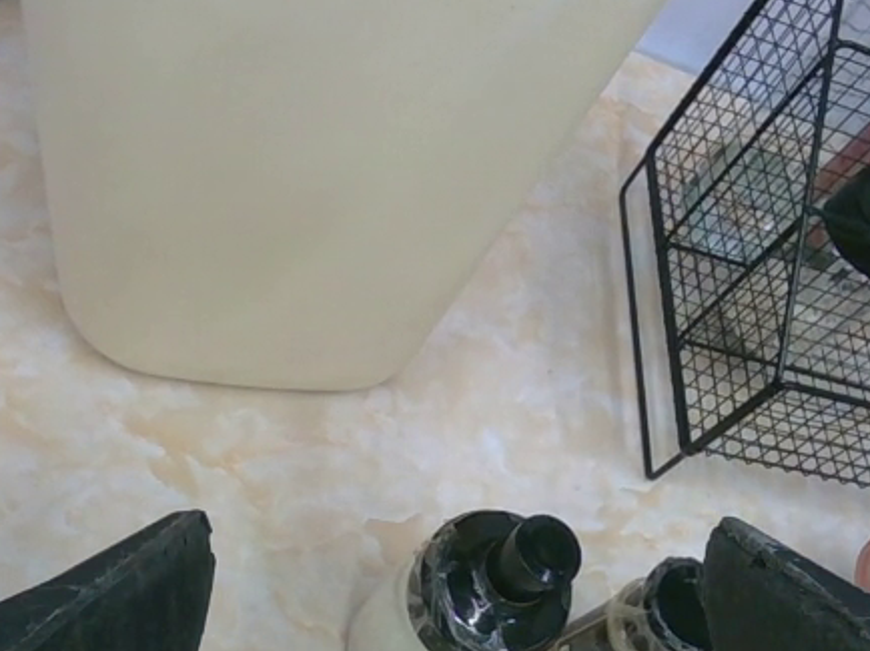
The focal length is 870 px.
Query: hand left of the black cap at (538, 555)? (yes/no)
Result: Yes.
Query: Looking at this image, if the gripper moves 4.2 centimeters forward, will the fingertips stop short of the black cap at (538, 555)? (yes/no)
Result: Yes.
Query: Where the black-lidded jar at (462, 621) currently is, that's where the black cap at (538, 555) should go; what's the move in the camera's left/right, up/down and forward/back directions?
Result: Left: 2.5 centimeters, down: 2.5 centimeters, forward: 1.6 centimeters.
